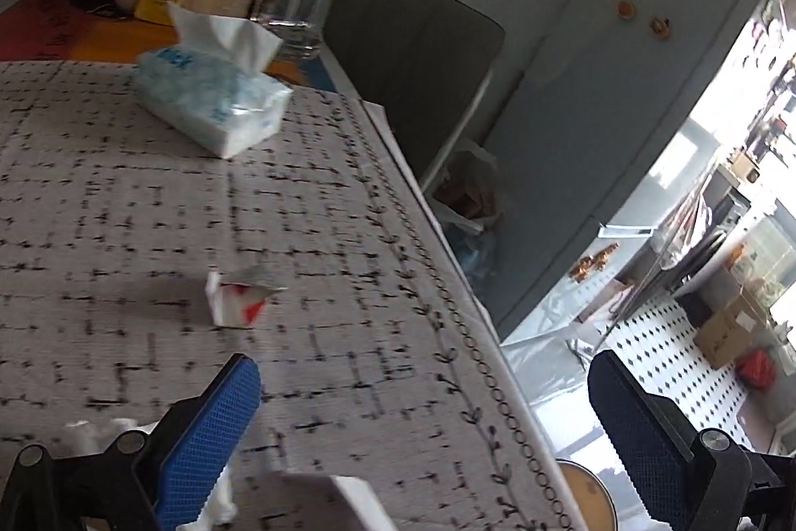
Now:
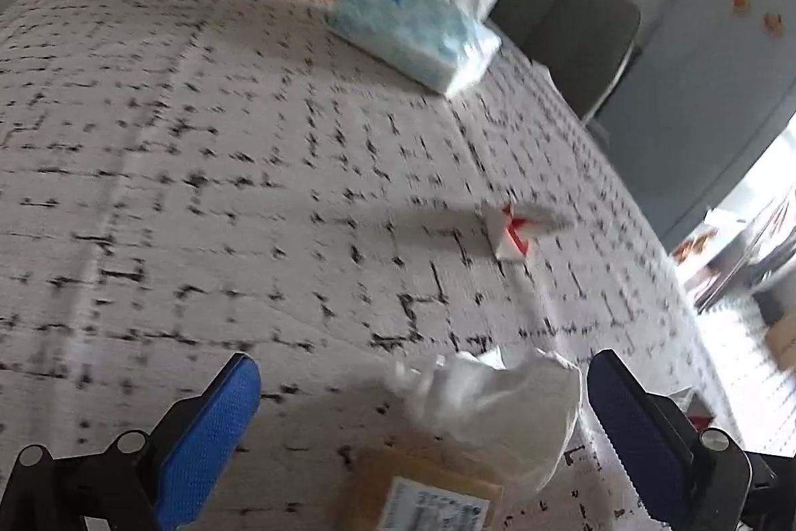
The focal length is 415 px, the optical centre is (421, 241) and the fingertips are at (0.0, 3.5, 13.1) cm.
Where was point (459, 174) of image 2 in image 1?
[208, 240]
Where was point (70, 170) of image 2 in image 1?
out of view
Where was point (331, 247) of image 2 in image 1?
[70, 322]
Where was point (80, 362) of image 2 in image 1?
out of view
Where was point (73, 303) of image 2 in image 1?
out of view
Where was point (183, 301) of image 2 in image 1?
out of view
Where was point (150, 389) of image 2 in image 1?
out of view
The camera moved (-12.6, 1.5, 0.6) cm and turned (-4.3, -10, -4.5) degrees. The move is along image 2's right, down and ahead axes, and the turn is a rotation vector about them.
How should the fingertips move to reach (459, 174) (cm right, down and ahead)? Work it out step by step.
Match in image 1: (208, 240)
Lens distortion: too large to triangulate
Depth by eye ≈ 27.6 cm
Right of the camera = (x − centre x) × depth ÷ focal length = (459 − 421) × 27.6 ÷ 415 = 2.5 cm
Down from the camera = (y − centre y) × depth ÷ focal length = (174 − 241) × 27.6 ÷ 415 = -4.5 cm
From the fingertips = (right, down, depth) − fingertips = (2.5, -4.5, 27.6) − (0.0, 3.5, 13.1) = (2.5, -8.0, 14.5) cm
If I closed now, would that point be between the fingertips? no
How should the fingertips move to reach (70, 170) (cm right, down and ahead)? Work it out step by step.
Match in image 1: out of view, so can't triangulate
Depth by eye ≈ 15.7 cm
Right of the camera ≈ -18.6 cm
Down from the camera ≈ -3.8 cm
From the fingertips = (right, down, depth) − fingertips = (-18.6, -3.8, 15.7) − (0.0, 3.5, 13.1) = (-18.6, -7.3, 2.6) cm
If I closed now, would that point be between the fingertips? no
